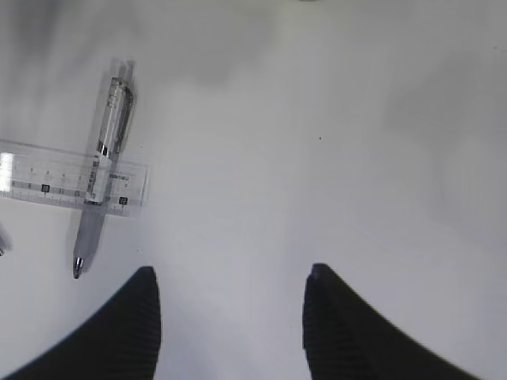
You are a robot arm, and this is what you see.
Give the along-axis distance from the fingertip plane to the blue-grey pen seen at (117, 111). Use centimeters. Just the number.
17.9
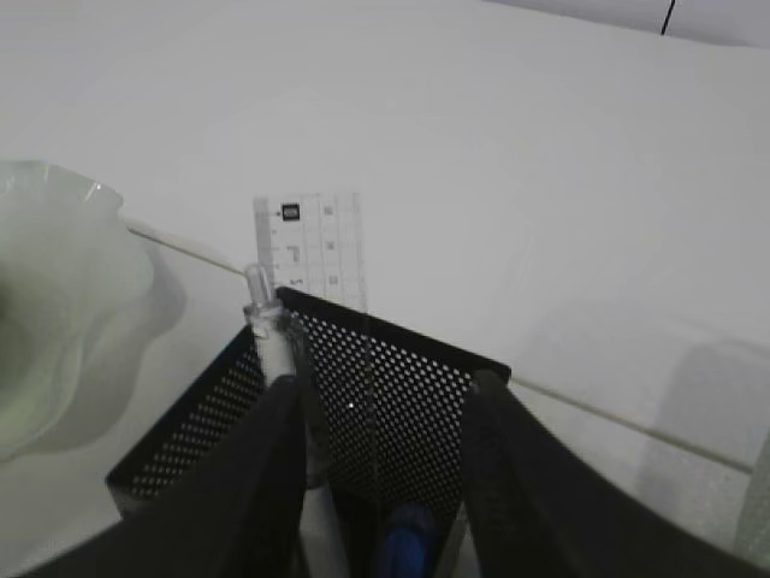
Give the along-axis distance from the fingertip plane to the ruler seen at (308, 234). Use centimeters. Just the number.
5.2
